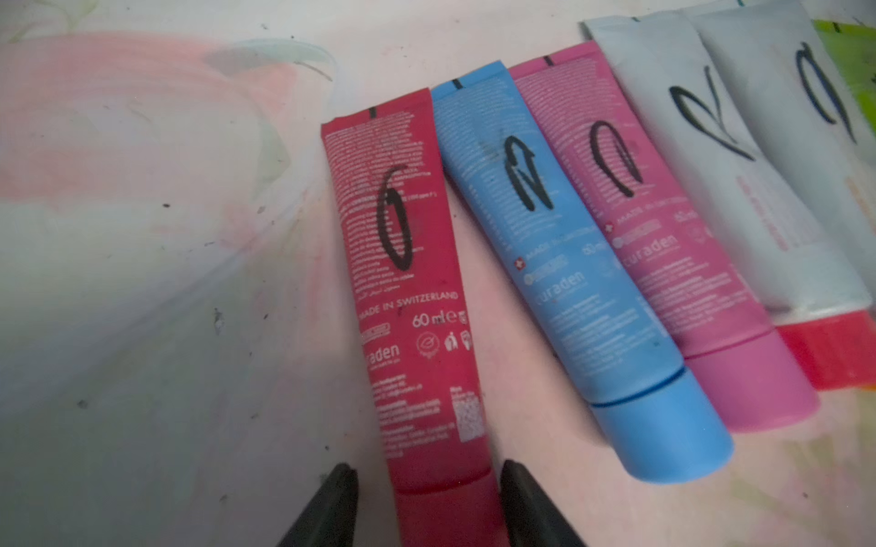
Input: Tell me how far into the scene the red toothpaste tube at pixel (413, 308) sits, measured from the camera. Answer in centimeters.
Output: 8.9 centimeters.
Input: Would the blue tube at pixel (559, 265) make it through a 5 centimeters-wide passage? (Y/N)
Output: Y.
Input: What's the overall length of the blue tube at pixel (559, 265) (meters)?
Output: 0.148 meters.
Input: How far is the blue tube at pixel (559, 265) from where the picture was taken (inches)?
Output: 3.8 inches.
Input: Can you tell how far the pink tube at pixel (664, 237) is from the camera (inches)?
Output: 3.9 inches.
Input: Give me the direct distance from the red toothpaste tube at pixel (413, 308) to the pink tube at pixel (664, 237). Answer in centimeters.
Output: 8.3 centimeters.
